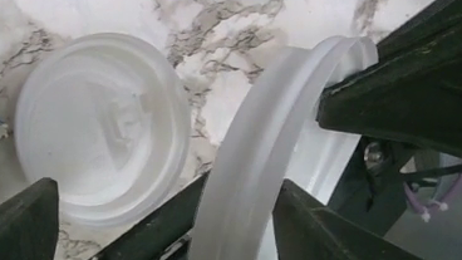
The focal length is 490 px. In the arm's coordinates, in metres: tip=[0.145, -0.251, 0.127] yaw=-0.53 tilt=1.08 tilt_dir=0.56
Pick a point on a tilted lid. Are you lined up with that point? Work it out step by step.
Tilted lid: at (257, 197)
Going straight down, the gripper lands at: (165, 189)
Offset right in the image: about 0.002 m
Offset up in the image: about 0.000 m
Image right, in the arm's axes = (cos(yaw), sin(yaw)) = (cos(-0.53), sin(-0.53)) = (0.863, -0.506)
Image up, in the arm's axes = (-sin(yaw), cos(yaw)) = (0.506, 0.863)
Move = offset right * image right + offset up * image up = 0.002 * (0.863, -0.506) + 0.000 * (0.506, 0.863) = (0.002, -0.001) m
New position = tip + move = (0.145, -0.251) + (0.002, -0.001) = (0.147, -0.252) m
Length of the move = sqrt(0.002^2 + (-0.001)^2) = 0.002 m
Lined up (within 0.02 m)? 0.002 < 0.02, so yes
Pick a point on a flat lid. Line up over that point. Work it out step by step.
Flat lid: at (102, 128)
Going straight down, the gripper lands at: (165, 189)
Offset right in the image: about 0.035 m (measured parallel to the ground, though from here the point appears left of the landing spot)
Offset up in the image: about 0.021 m
Image right, in the arm's axes = (cos(yaw), sin(yaw)) = (cos(-0.53), sin(-0.53)) = (0.863, -0.506)
Image up, in the arm's axes = (-sin(yaw), cos(yaw)) = (0.506, 0.863)
Move = offset right * image right + offset up * image up = 0.035 * (0.863, -0.506) + 0.021 * (0.506, 0.863) = (0.041, 0.000) m
New position = tip + move = (0.145, -0.251) + (0.041, 0.000) = (0.186, -0.251) m
Length of the move = sqrt(0.041^2 + 0.000^2) = 0.041 m
Lined up before the move (within 0.02 m)? 0.041 >= 0.02, so no
